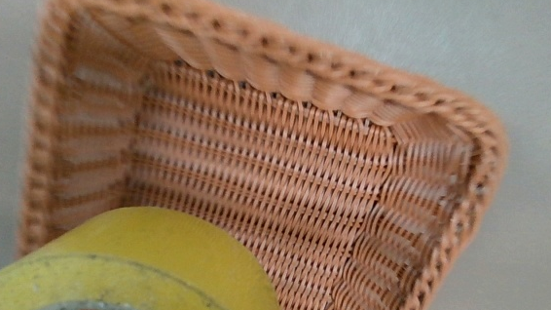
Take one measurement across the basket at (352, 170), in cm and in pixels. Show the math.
Actual size ≈ 24.0 cm
Edges: (32, 95), (458, 253)
Size in pixels = √((458 - 32)² + (253 - 95)²) = 454 px
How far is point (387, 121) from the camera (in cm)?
23.6
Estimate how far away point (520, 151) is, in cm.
25.5
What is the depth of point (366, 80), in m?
0.186
